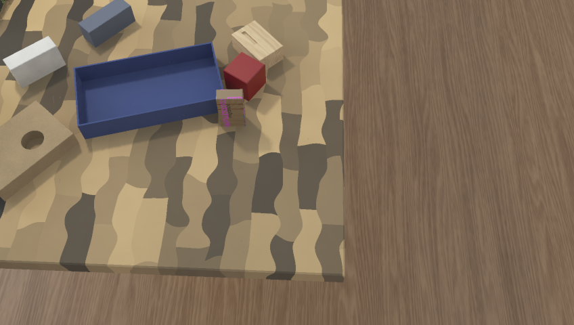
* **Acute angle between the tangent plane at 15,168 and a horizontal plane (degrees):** 0°
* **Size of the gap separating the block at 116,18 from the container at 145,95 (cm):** 6.5cm
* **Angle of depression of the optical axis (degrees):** 59°
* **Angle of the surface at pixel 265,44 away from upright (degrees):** 90°
